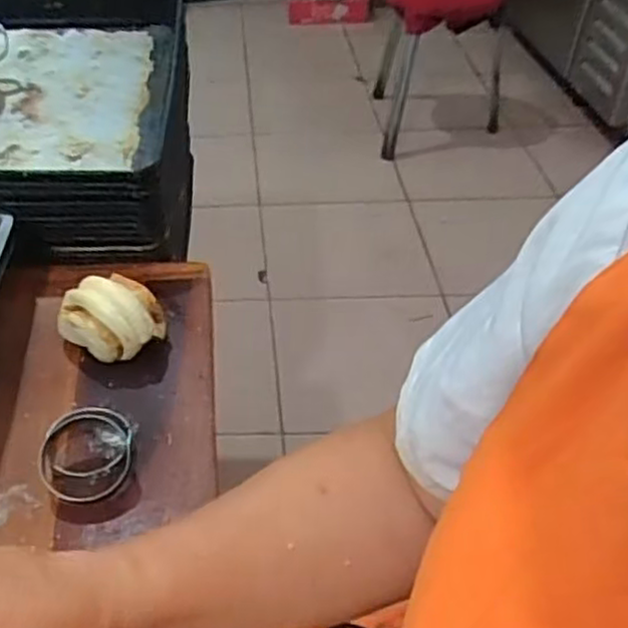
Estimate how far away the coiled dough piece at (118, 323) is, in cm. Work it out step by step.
Edges: (56, 319), (166, 319)
Actual span ≈ 10.0 cm
Apparent span = 166 - 56 = 110 px
Focal length ≈ 750 px
Distance from the camera = focal length · actual span / apparent span = 750 · 10.0 / 110 = 68.2 cm
